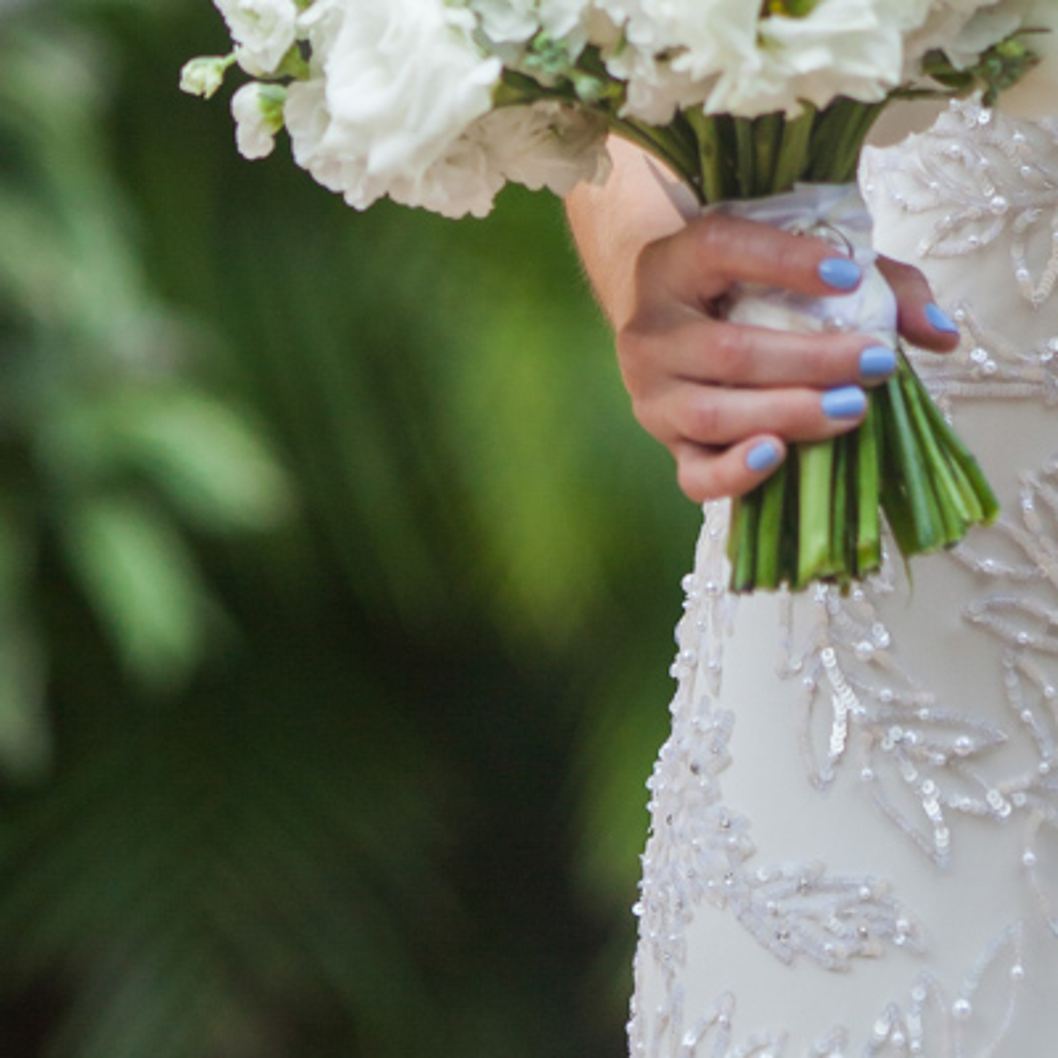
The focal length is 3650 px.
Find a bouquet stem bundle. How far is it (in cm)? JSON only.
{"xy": [900, 413], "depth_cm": 105.2}
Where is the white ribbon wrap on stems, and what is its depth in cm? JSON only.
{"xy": [842, 242], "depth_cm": 104.0}
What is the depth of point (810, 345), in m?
1.028
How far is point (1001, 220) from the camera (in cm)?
120.4
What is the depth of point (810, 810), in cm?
119.7
